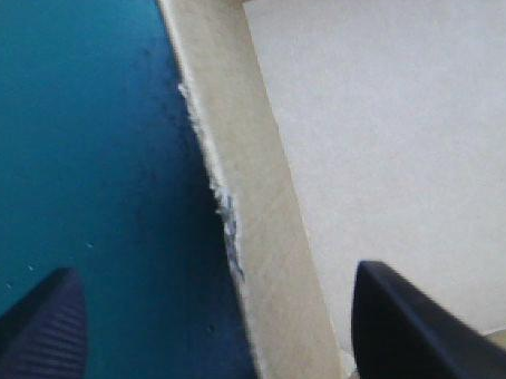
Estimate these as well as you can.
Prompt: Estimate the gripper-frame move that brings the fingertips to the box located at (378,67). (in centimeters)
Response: 7.6 right, 2.1 up and 15.4 forward

